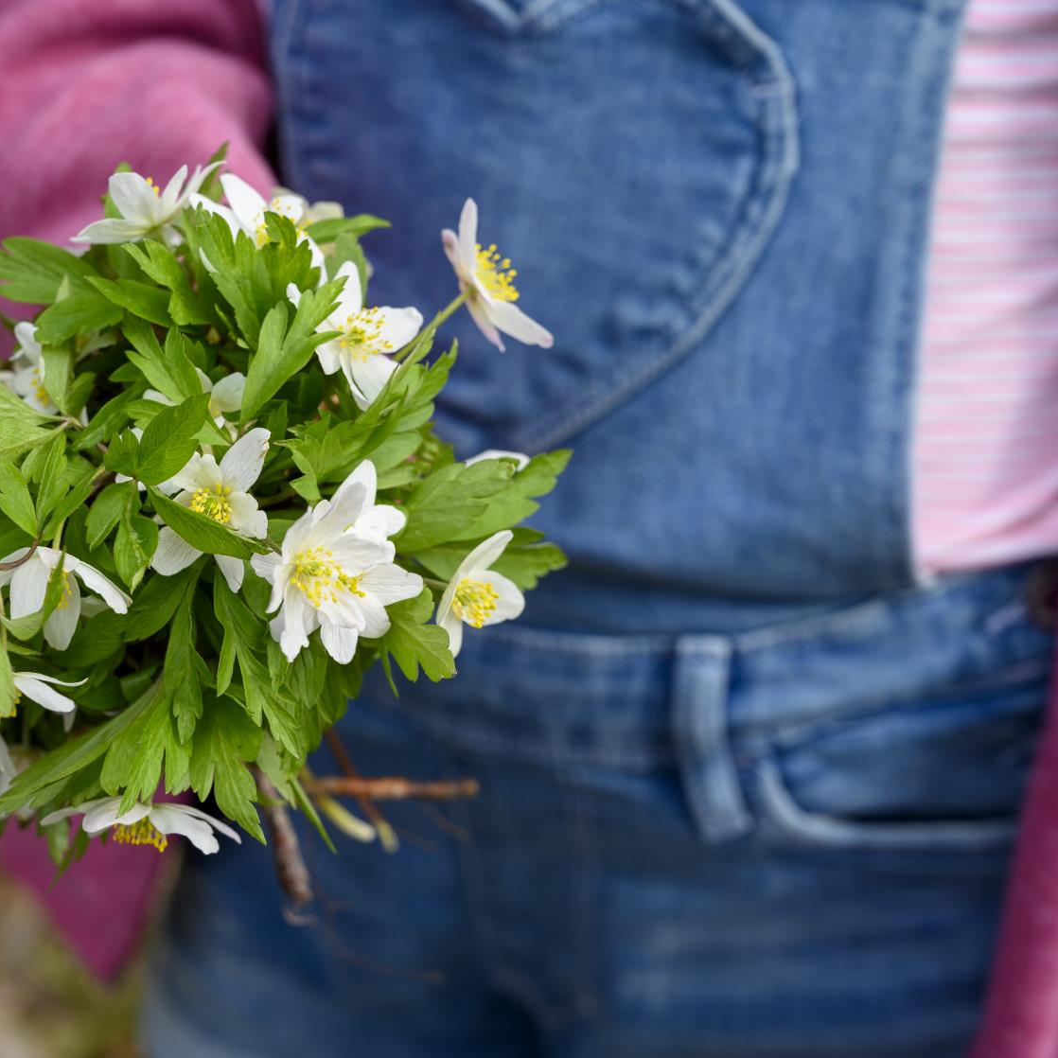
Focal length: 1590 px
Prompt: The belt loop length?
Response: About 2.0 in

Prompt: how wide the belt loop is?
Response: About 0.5 in

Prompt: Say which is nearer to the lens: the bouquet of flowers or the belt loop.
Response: The bouquet of flowers

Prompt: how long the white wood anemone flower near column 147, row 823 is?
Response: About 1.3 in

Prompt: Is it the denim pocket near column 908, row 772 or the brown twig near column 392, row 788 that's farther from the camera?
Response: The denim pocket

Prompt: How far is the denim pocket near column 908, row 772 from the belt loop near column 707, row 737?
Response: About 2.2 in

